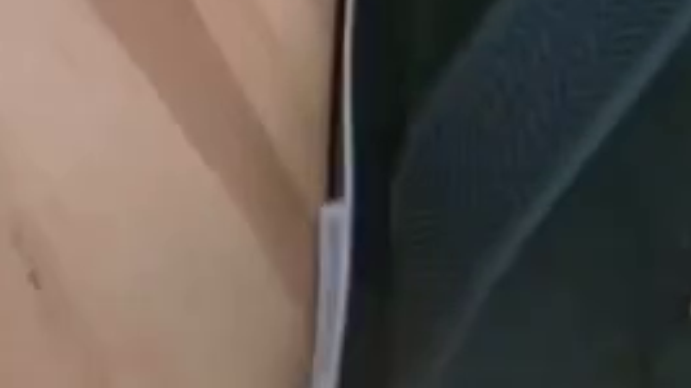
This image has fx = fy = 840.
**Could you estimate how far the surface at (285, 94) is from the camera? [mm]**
192 mm.

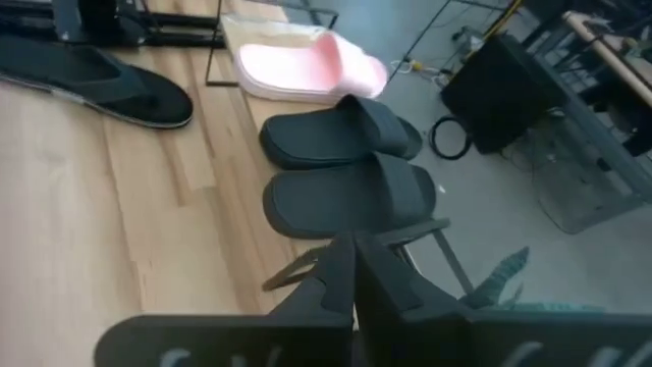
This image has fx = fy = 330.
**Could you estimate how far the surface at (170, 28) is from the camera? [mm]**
634 mm.

